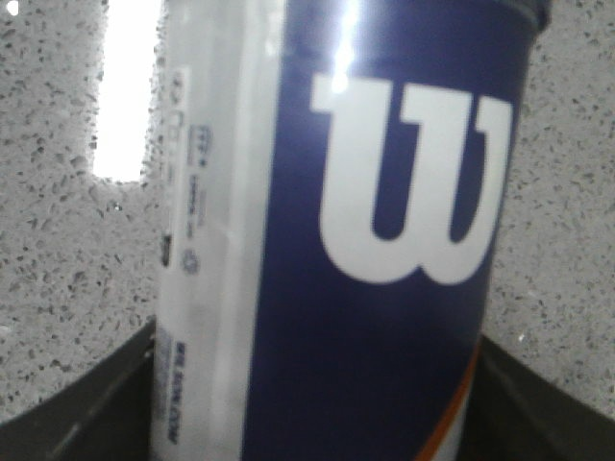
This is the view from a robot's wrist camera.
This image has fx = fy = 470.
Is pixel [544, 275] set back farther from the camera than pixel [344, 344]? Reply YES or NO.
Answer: YES.
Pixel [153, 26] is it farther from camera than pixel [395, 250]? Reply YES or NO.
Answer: YES.
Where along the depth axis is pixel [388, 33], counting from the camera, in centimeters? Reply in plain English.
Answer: From where the picture was taken, pixel [388, 33] is about 6.4 cm away.
